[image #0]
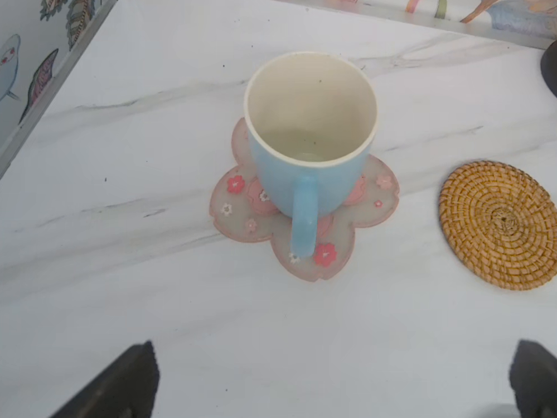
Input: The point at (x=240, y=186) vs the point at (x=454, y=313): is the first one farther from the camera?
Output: Yes.
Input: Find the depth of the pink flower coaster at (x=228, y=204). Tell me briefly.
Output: Estimated at 12 inches.
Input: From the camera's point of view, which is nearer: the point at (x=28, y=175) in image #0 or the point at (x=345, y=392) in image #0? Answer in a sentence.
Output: That would be the point at (x=345, y=392) in image #0.
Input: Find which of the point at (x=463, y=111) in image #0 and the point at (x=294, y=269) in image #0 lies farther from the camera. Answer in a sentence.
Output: The point at (x=463, y=111) in image #0 sits farther back.
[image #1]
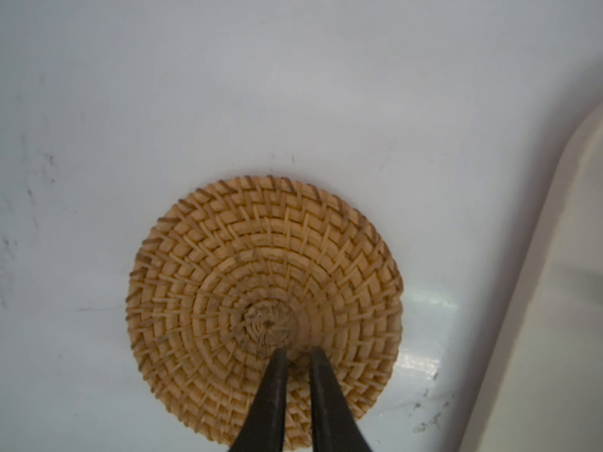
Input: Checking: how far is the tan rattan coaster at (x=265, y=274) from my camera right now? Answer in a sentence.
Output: It's 4 inches away.
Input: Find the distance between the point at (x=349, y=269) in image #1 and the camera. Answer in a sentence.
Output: I'd say 4 inches.
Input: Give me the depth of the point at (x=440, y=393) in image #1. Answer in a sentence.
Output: It's roughly 4 inches from the lens.
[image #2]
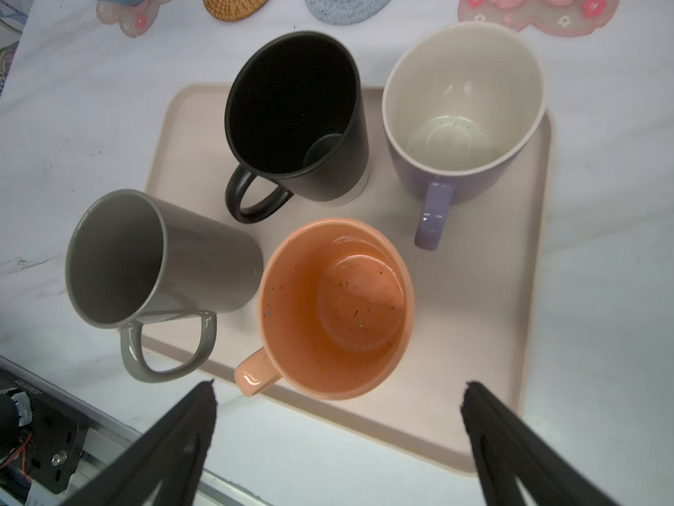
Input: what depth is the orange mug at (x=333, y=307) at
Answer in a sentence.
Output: It's 9 inches away.
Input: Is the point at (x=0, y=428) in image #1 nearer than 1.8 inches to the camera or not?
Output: No.
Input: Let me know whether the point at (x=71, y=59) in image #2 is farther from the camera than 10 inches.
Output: Yes.
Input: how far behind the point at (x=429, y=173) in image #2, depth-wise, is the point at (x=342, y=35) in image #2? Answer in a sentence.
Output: That's about 5 inches.
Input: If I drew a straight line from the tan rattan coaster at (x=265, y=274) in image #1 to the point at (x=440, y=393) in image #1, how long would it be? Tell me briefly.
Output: About 3 inches.
